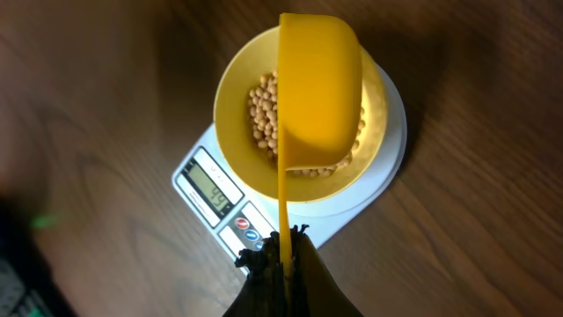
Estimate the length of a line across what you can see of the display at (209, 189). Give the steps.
True size ≈ 5.2 cm
Edges: (191, 168), (223, 206)
Size in the image = √((223 − 191)² + (206 − 168)²) = 50 px
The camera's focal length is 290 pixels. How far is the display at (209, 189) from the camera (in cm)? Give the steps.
Distance from the camera = focal length × true size / size in the image = 290 × 5.2 / 50 = 30.2 cm
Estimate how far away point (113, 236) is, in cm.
35.2
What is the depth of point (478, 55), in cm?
22.5
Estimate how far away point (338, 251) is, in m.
0.27
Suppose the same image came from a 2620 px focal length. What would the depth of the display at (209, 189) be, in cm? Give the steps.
Distance from the camera = focal length × true size / size in the image = 2620 × 5.2 / 50 = 272.5 cm
